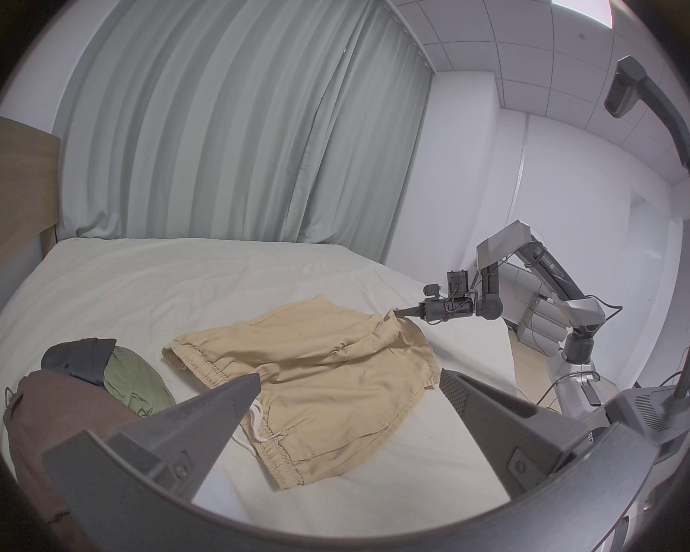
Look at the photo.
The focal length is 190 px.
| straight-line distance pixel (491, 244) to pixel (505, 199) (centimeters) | 241.4 |
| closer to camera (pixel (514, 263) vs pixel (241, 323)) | pixel (241, 323) |
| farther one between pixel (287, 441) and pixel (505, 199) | pixel (505, 199) |
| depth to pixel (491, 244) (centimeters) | 40.9 |
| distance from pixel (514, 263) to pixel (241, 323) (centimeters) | 267.7 |
